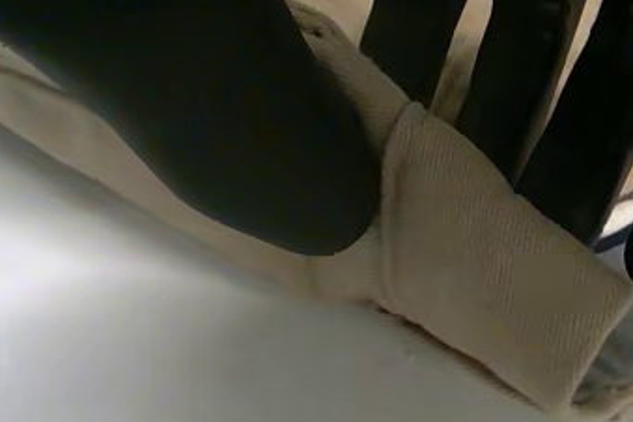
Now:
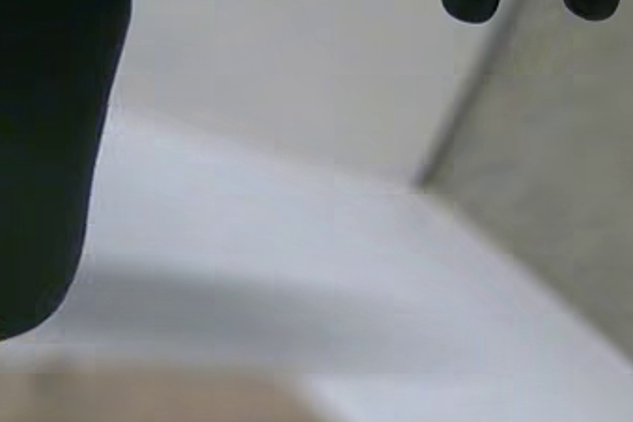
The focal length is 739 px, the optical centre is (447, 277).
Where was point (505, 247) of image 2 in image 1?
out of view
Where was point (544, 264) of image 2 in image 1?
out of view
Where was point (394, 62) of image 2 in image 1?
out of view
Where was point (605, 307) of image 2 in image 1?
out of view
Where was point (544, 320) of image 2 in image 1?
out of view
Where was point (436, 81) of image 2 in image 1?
out of view
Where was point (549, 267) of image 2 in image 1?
out of view
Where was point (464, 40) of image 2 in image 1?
out of view
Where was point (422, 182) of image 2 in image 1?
out of view
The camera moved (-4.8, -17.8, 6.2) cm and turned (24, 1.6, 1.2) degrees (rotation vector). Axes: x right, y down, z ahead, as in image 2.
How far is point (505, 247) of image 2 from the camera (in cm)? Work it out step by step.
Match in image 1: out of view, so can't triangulate
Depth ~ 88.4 cm
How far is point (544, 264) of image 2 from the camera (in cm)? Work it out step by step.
Match in image 1: out of view, so can't triangulate
Depth ~ 84.6 cm
